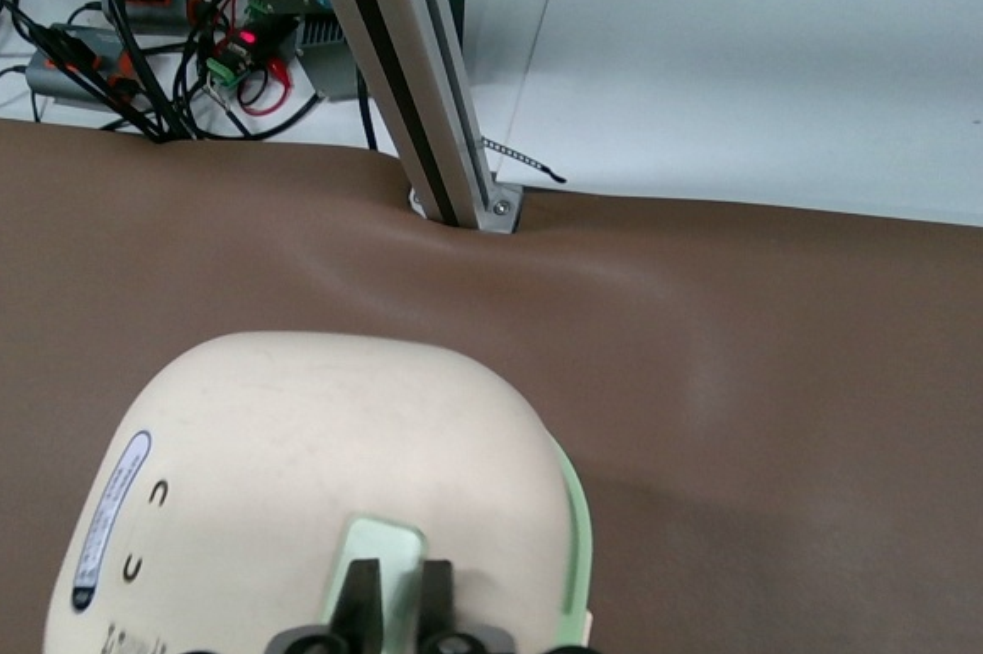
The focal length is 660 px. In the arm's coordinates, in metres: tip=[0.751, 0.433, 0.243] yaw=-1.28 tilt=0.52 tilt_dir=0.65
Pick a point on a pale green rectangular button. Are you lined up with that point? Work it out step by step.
Pale green rectangular button: pixel (382, 546)
Spot straight below the gripper: (416, 581)
Error right in the picture ≈ -0.010 m
Error up in the picture ≈ 0.009 m
Picture right, in the arm's axes = (cos(yaw), sin(yaw)) = (cos(-1.28), sin(-1.28)) = (0.287, -0.958)
Picture up, in the arm's axes = (-sin(yaw), cos(yaw)) = (0.958, 0.287)
Move = error right * picture right + error up * picture up = -0.010 * (0.287, -0.958) + 0.009 * (0.958, 0.287) = (0.006, 0.012) m
New position = tip + move = (0.751, 0.433) + (0.006, 0.012) = (0.757, 0.445) m
Length of the move = sqrt(0.006^2 + 0.012^2) = 0.013 m
Lined up (within 0.02 m)? 0.013 < 0.02, so yes
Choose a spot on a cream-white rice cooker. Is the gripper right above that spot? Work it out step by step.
Cream-white rice cooker: pixel (290, 460)
Spot straight below the gripper: (416, 581)
Error right in the picture ≈ -0.038 m
Error up in the picture ≈ 0.034 m
Picture right, in the arm's axes = (cos(yaw), sin(yaw)) = (cos(-1.28), sin(-1.28)) = (0.287, -0.958)
Picture up, in the arm's axes = (-sin(yaw), cos(yaw)) = (0.958, 0.287)
Move = error right * picture right + error up * picture up = -0.038 * (0.287, -0.958) + 0.034 * (0.958, 0.287) = (0.022, 0.046) m
New position = tip + move = (0.751, 0.433) + (0.022, 0.046) = (0.773, 0.479) m
Length of the move = sqrt(0.022^2 + 0.046^2) = 0.051 m
Lined up (within 0.02 m)? 0.051 >= 0.02, so no
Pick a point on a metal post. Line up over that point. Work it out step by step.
Metal post: pixel (426, 87)
Spot straight below the gripper: (416, 581)
Error right in the picture ≈ -0.017 m
Error up in the picture ≈ 0.235 m
Picture right, in the arm's axes = (cos(yaw), sin(yaw)) = (cos(-1.28), sin(-1.28)) = (0.287, -0.958)
Picture up, in the arm's axes = (-sin(yaw), cos(yaw)) = (0.958, 0.287)
Move = error right * picture right + error up * picture up = -0.017 * (0.287, -0.958) + 0.235 * (0.958, 0.287) = (0.220, 0.084) m
New position = tip + move = (0.751, 0.433) + (0.220, 0.084) = (0.971, 0.517) m
Length of the move = sqrt(0.220^2 + 0.084^2) = 0.235 m
Lined up to begin with (within 0.02 m)? 0.235 >= 0.02, so no
